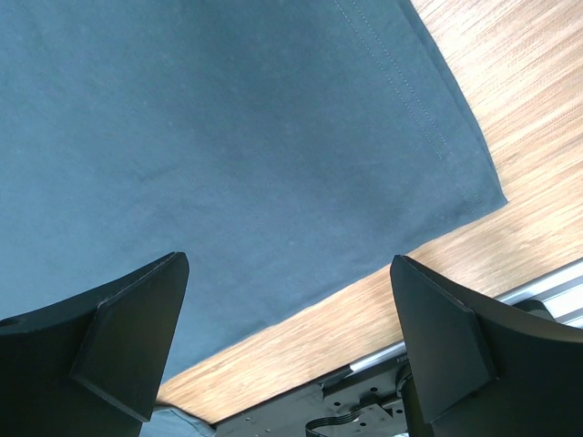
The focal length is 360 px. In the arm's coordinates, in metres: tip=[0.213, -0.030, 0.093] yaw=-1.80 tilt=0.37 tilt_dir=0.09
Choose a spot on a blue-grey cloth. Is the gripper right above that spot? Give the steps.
Blue-grey cloth: at (292, 143)
Spot straight below the gripper: (304, 182)
Error right in the image ≈ -0.007 m
Error up in the image ≈ 0.025 m
Image right, in the arm's axes = (cos(yaw), sin(yaw)) = (cos(-1.80), sin(-1.80)) = (-0.227, -0.974)
Image up, in the arm's axes = (-sin(yaw), cos(yaw)) = (0.974, -0.227)
Move = error right × image right + error up × image up = -0.007 × (-0.227, -0.974) + 0.025 × (0.974, -0.227) = (0.026, 0.001) m
Target = tip + move = (0.213, -0.030) + (0.026, 0.001) = (0.239, -0.029) m
Length of the move = √(0.026² + 0.001²) = 0.026 m
Lined up (within 0.02 m)? 0.026 ≥ 0.02, so no
